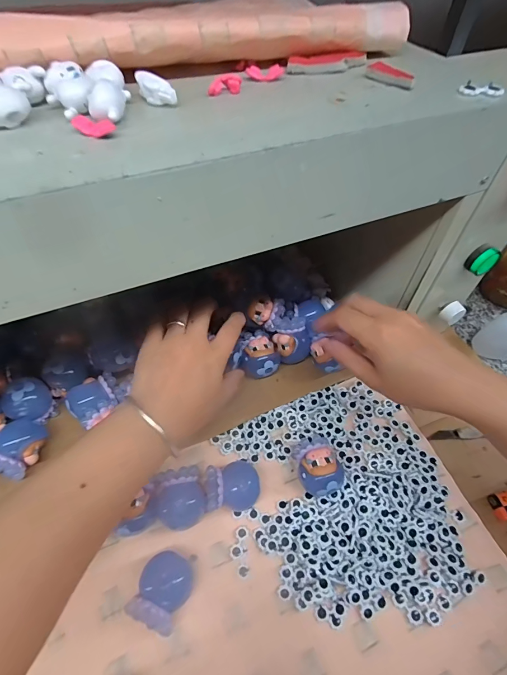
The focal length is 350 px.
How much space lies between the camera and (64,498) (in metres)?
0.191

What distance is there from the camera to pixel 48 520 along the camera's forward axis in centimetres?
18.1

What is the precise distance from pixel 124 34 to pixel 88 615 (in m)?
0.401

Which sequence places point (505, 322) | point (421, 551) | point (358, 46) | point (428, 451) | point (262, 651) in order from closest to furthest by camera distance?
point (358, 46) → point (262, 651) → point (421, 551) → point (428, 451) → point (505, 322)

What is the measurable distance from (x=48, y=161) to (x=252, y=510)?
0.302 meters

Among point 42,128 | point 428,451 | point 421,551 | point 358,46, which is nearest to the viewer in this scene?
point 42,128

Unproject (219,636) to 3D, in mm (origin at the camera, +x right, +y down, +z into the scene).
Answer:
(-27, 232, 268)

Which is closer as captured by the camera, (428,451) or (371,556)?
(371,556)

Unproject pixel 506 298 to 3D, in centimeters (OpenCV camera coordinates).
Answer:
(34.1, -5.3, 46.7)

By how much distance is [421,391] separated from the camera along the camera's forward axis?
0.838ft

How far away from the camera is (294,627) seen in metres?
0.269

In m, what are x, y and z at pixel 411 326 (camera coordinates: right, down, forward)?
(0.119, -0.008, 0.260)

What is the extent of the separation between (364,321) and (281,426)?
0.510 ft

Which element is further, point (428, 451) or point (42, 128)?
point (428, 451)

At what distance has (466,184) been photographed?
0.245 meters

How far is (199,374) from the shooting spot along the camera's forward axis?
0.279 m

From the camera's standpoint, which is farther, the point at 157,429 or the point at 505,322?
the point at 505,322

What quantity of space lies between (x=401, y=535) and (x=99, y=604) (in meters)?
0.258

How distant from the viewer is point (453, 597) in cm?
28.2

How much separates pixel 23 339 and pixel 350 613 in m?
0.405

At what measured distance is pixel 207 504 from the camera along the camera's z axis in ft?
0.994

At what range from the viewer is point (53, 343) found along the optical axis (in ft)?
1.199

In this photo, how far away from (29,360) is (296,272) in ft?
1.088
